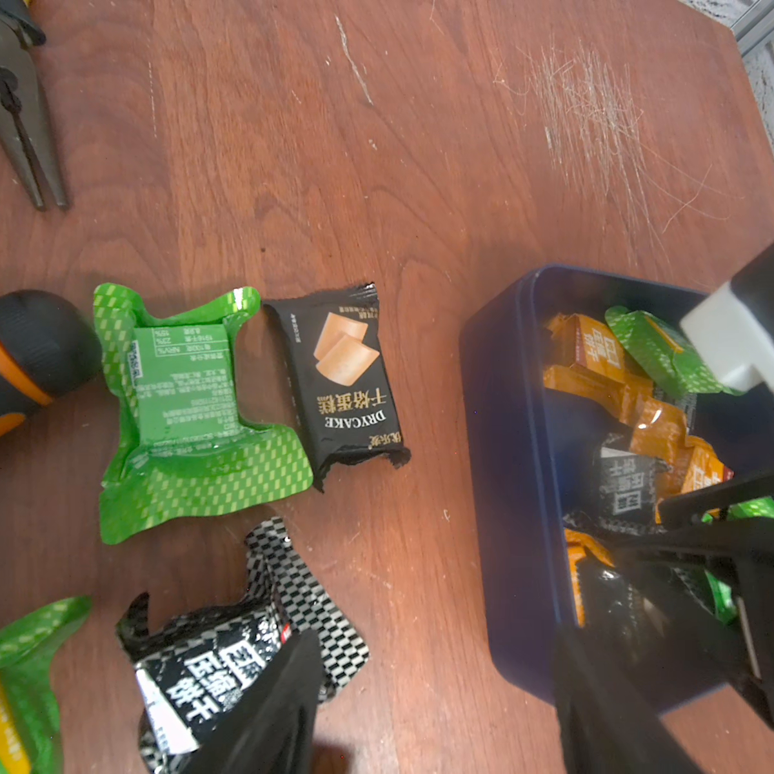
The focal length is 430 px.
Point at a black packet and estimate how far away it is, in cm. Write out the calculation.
Position in the image: (340, 380)
Edges: (319, 292), (364, 461)
Apparent size = √((364 − 319)² + (461 − 292)²) = 175 px
Real size ≈ 7.6 cm
Depth = focal length × real size ÷ apparent size = 430 × 7.6 ÷ 175 = 18.7 cm
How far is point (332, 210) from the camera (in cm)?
22.3
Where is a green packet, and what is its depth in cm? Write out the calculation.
Position in the image: (198, 463)
Edges: (199, 307), (206, 515)
Apparent size = √((206 − 199)² + (515 − 307)²) = 208 px
Real size ≈ 7.4 cm
Depth = focal length × real size ÷ apparent size = 430 × 7.4 ÷ 208 = 15.3 cm
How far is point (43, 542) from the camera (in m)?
0.146
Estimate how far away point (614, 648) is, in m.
0.212
